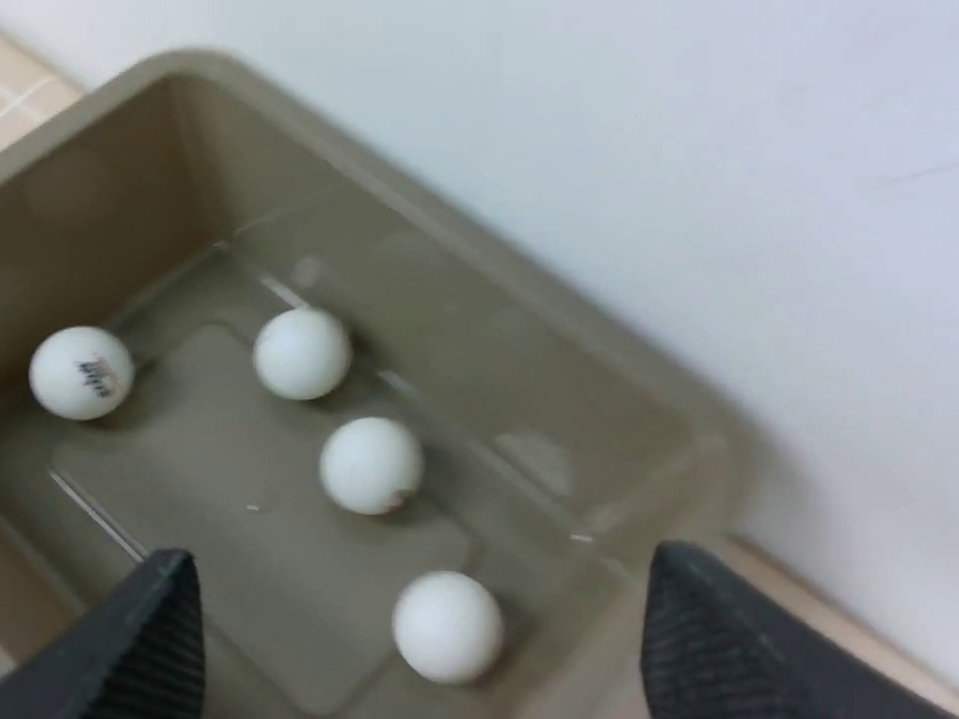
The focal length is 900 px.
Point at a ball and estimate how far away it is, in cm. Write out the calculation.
Position in the image: (79, 367)
Endpoints: (29, 373), (133, 373)
Apparent span = 133 − 29 = 104 px
Real span ≈ 4.2 cm
Distance = focal length × real span / apparent span = 900 × 4.2 / 104 = 36.3 cm
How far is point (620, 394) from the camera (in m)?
0.33
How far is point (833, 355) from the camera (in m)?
0.29
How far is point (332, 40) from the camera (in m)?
0.34
